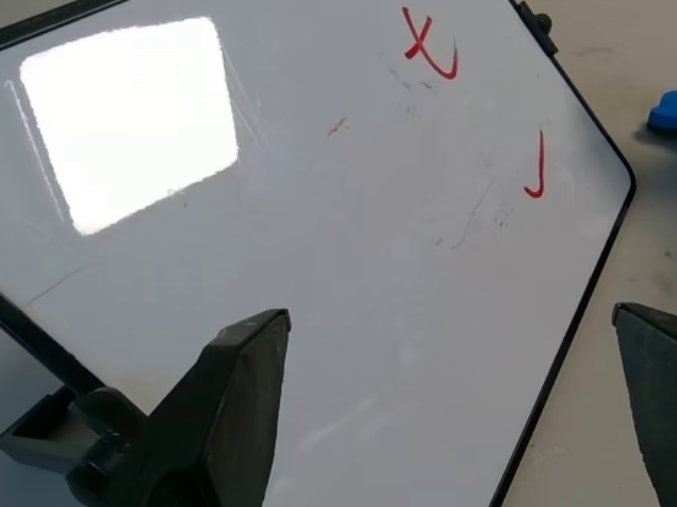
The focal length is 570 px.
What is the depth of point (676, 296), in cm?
28.2
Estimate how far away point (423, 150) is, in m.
0.234
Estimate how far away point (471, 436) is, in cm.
20.2
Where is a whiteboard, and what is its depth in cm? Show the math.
Position in the image: (341, 139)
Edge pixels: (73, 21), (552, 378)
Size in the image = √((552 - 73)² + (378 - 21)²) = 597 px
Physical size ≈ 20.7 cm
Depth = focal length · physical size / size in the image = 570 · 20.7 / 597 = 19.8 cm
